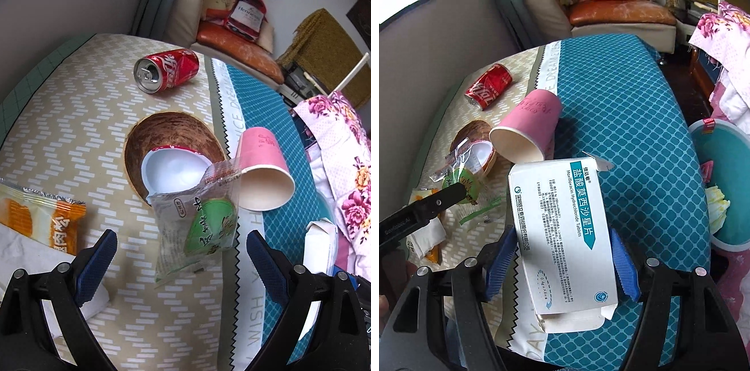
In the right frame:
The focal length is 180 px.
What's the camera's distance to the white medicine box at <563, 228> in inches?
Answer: Approximately 4.3 inches.
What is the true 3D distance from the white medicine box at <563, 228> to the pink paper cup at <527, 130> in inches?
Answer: Somewhere around 4.1 inches.
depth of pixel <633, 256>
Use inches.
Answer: Its depth is about 3.2 inches.
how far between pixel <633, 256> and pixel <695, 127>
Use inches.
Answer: I'd say 10.7 inches.
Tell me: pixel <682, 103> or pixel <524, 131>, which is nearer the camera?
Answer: Looks like pixel <524, 131>.
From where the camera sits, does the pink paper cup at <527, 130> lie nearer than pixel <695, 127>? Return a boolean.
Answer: true
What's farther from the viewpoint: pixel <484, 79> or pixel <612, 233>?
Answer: Pixel <484, 79> is further.
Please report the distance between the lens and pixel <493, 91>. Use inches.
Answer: Roughly 11.4 inches.
